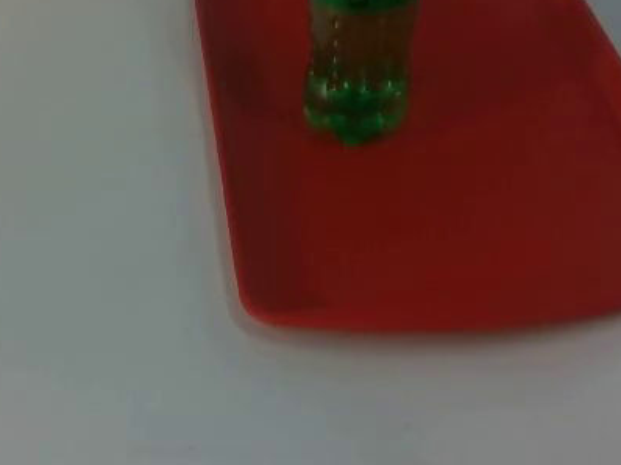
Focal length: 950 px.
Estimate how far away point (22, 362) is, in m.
0.494
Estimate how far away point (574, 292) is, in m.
0.479
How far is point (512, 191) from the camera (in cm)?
54.8
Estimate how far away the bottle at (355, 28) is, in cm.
52.7
